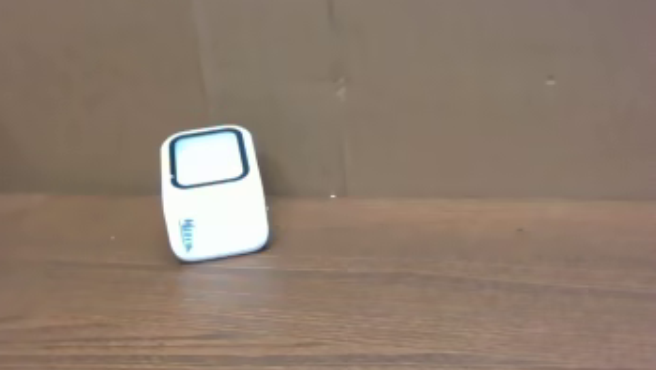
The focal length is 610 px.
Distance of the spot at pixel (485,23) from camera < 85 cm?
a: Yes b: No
a
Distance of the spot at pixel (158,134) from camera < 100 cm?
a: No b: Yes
b
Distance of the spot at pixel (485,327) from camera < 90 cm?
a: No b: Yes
b
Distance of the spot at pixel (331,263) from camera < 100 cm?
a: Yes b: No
a
